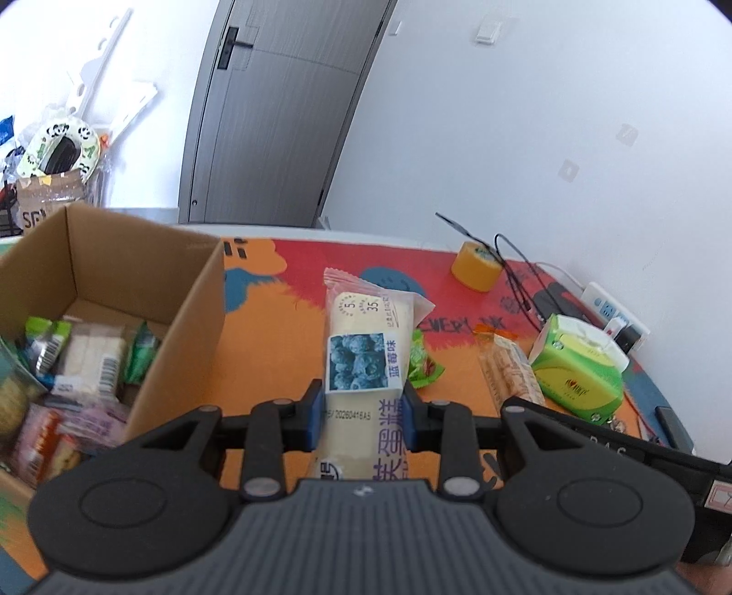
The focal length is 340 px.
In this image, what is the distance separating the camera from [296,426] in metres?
0.099

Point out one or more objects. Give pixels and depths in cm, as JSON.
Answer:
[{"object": "open cardboard box", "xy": [183, 320], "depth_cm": 16.3}, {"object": "white blueberry cake packet", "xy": [366, 348], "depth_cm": 13.7}, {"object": "green candy wrapper", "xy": [422, 363], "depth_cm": 31.7}]

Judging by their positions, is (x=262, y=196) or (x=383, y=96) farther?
(x=262, y=196)

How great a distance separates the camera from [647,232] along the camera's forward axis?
558mm

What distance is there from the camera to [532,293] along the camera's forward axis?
620 millimetres

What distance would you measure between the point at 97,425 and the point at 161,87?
174.5 centimetres

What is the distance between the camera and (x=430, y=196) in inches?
47.79

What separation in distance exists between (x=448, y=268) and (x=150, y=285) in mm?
455

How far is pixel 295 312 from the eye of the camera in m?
0.351

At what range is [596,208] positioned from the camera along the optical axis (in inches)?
26.43

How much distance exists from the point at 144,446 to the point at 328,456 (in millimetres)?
71

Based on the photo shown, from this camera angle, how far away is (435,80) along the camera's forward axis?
1.131m

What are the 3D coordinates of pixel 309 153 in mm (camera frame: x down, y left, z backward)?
(-876, 299, -1796)

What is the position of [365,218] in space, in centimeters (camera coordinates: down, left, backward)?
(-43.2, -1.7, -161.9)

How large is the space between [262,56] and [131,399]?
174.7cm

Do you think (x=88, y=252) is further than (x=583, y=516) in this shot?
Yes

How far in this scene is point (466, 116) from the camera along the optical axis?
1024 mm
